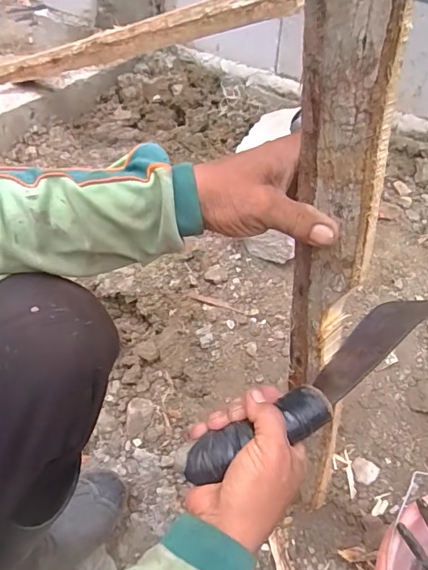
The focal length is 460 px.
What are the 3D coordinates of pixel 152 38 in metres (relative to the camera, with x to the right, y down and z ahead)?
(-0.095, -0.383, 0.761)

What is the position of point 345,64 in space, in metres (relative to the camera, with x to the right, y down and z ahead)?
(0.077, -0.128, 0.279)

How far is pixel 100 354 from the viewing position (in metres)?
0.344

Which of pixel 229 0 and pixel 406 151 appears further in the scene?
pixel 406 151

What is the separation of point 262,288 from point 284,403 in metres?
0.433

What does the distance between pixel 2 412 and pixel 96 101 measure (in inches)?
41.43

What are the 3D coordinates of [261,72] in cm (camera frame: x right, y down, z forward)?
(11.5, -51.2, 116.5)

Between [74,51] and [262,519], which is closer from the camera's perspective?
[262,519]

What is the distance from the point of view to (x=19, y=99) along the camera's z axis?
3.583 feet

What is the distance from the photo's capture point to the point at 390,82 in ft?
0.911

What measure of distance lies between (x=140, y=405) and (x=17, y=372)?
450 mm

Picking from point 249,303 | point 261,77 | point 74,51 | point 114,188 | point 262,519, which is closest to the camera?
point 262,519

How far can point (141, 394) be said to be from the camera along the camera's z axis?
764 mm

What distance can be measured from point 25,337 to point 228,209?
0.558ft

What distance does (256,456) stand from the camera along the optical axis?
12.84 inches

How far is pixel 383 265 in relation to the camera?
82.3 centimetres

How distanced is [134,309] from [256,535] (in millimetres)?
587

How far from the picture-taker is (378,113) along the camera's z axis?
0.947ft

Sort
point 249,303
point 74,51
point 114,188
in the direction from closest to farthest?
point 114,188 < point 249,303 < point 74,51

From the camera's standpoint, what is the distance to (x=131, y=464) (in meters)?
0.696

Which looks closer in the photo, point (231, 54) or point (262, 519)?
point (262, 519)

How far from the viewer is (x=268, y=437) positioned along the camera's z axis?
33.4 centimetres

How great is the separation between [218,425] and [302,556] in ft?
1.250
